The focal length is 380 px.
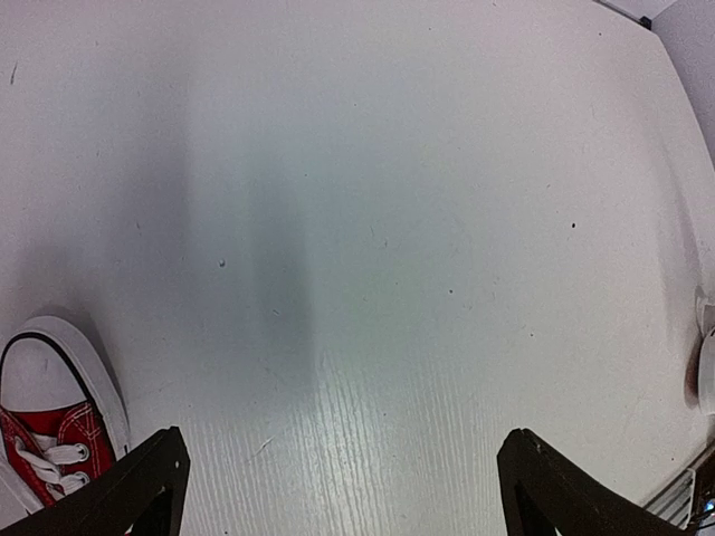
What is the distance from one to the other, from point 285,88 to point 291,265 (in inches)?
5.26

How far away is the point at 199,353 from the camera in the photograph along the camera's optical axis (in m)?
0.217

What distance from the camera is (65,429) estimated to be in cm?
14.8

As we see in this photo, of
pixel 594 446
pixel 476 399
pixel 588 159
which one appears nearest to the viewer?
pixel 476 399

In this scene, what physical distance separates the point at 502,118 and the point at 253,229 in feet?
0.778

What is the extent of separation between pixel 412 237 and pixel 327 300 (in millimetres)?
75

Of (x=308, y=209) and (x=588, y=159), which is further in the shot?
(x=588, y=159)

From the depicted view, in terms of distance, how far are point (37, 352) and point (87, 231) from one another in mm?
89

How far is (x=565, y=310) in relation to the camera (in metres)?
0.289

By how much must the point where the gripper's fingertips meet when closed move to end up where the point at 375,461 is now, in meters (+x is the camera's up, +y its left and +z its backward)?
(-0.083, -0.018, -0.137)

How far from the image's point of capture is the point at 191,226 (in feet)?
0.752

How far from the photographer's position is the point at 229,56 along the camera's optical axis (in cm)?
25.6

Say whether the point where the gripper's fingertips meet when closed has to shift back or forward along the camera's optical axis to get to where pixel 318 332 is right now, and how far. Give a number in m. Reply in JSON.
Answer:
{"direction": "forward", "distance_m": 0.144}

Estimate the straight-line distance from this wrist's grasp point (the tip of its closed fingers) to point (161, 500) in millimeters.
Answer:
53

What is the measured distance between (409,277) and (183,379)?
162 millimetres

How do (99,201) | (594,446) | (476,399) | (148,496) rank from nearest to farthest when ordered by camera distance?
(148,496) → (99,201) → (476,399) → (594,446)

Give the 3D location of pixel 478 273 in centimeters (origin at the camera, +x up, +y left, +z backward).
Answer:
(-0.9, -9.7, -27.3)

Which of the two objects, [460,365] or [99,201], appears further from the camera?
[460,365]

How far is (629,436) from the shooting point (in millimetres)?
290

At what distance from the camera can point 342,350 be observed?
23.9 cm

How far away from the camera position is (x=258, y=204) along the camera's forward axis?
24.2cm

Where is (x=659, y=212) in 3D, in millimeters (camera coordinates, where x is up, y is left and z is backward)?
(59, -381, -354)

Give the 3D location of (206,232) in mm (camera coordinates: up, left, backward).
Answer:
(18, 90, -231)

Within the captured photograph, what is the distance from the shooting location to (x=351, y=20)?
28.9 cm

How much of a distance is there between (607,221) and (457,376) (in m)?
0.230

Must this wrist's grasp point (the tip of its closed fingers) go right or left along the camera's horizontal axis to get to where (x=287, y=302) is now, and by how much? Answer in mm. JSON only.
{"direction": "left", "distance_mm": 38}

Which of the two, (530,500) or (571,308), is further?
(571,308)
